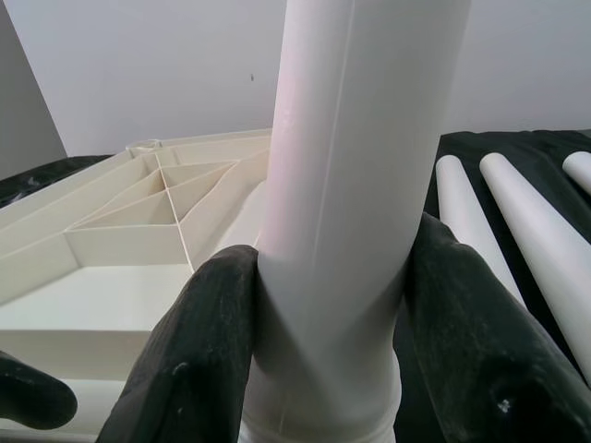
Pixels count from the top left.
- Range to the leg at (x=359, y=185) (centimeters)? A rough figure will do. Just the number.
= 7
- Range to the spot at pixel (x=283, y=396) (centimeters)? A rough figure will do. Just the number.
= 8
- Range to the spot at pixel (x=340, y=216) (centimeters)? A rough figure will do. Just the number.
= 7
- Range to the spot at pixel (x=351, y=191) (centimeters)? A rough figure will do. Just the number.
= 7
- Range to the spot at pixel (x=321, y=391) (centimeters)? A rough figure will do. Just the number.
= 8
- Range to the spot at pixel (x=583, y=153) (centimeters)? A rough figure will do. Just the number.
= 35
